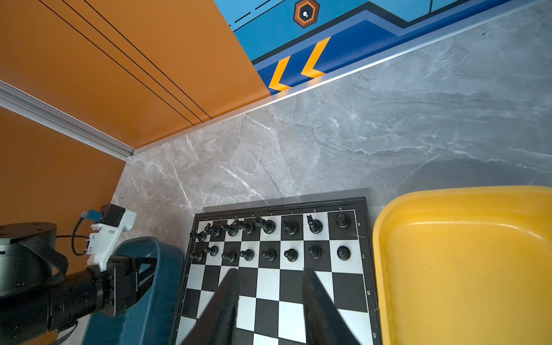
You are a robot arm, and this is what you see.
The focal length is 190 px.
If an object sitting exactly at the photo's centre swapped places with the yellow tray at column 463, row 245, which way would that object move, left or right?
Right

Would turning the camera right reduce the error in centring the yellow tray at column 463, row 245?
Yes

